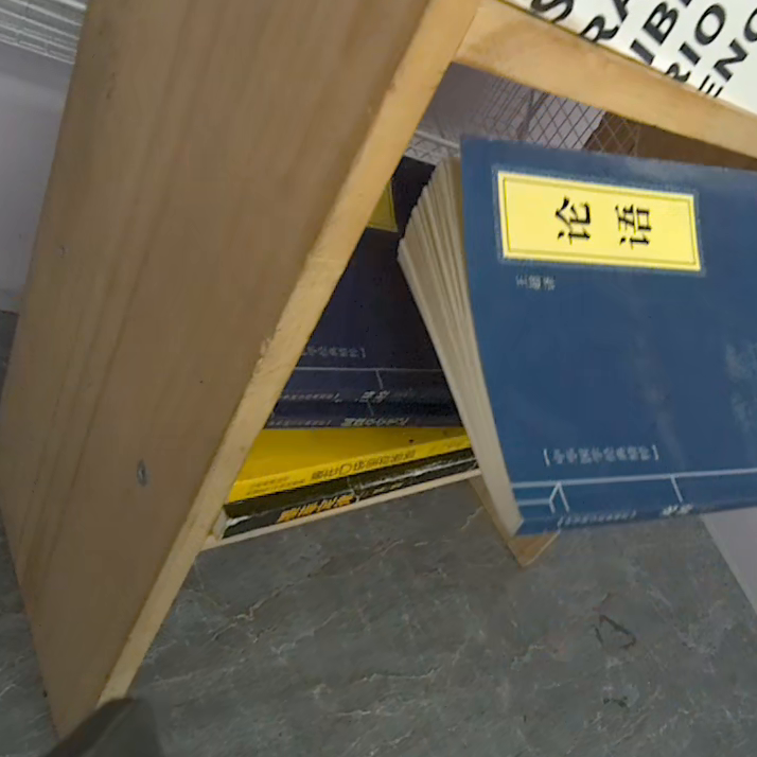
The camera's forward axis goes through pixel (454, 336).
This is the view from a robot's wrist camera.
Give me the signed offset of the yellow label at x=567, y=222 from the camera along each of the axes x right, y up, z backward, in inches.

(1.4, 1.5, -10.3)

